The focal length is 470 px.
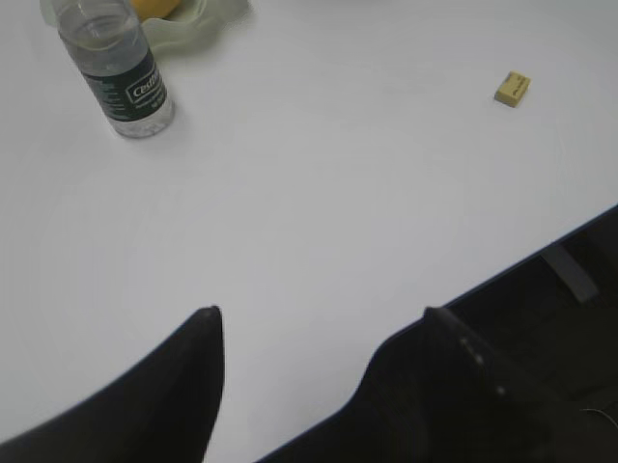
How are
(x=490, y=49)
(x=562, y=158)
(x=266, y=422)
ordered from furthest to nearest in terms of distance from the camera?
(x=490, y=49) > (x=562, y=158) > (x=266, y=422)

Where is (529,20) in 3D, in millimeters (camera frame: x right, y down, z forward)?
(234, -206, 508)

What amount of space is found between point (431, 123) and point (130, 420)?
0.405 m

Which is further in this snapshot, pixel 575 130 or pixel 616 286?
pixel 616 286

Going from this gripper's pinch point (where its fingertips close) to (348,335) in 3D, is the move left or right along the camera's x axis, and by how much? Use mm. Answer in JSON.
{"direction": "right", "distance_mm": 25}

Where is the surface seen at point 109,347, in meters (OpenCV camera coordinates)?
(-0.139, 0.093, 0.332)

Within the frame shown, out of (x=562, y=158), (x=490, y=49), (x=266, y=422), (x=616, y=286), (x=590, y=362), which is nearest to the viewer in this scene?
(x=266, y=422)

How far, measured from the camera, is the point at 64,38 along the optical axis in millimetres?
348

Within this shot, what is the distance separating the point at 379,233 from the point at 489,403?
301mm

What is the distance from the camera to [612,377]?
0.997 meters

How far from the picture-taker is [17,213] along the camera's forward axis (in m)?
0.392

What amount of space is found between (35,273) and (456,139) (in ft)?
1.187

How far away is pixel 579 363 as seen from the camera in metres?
1.013

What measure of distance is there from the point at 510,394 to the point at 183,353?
5.9 centimetres

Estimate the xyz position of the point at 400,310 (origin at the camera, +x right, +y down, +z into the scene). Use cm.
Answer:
(6.6, 6.9, 34.3)

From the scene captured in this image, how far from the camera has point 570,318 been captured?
1061mm

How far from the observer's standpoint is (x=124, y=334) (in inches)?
13.27

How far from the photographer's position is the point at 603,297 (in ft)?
3.555

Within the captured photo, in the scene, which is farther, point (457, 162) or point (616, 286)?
point (616, 286)

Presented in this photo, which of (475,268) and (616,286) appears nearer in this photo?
(475,268)

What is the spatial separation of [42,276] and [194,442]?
12.55 inches

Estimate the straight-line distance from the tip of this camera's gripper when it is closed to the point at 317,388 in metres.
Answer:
0.212

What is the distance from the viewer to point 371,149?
16.59 inches

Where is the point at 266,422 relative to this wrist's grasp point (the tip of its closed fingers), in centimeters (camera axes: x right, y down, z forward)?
(-3.0, 9.8, 18.6)

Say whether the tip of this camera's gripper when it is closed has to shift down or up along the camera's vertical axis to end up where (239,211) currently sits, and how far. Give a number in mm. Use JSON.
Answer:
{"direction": "up", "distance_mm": 38}

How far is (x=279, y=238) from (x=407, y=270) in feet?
0.333

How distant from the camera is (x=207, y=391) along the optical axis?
0.104 metres
